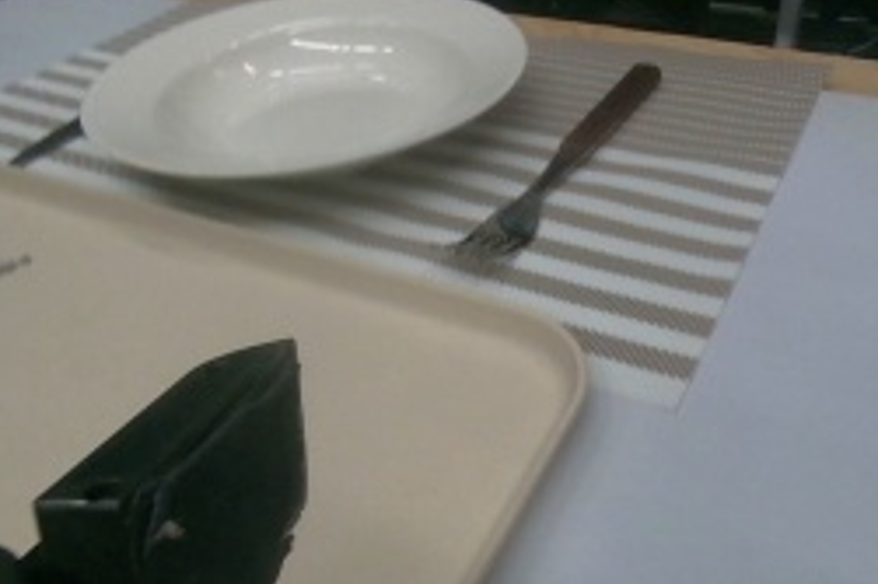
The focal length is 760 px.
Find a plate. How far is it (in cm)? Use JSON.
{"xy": [302, 85], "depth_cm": 41.9}
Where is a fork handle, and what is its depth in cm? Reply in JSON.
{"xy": [634, 89], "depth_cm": 39.7}
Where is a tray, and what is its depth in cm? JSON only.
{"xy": [12, 298], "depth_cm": 29.8}
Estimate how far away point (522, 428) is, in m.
0.237
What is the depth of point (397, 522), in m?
0.214
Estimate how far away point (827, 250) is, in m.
0.298
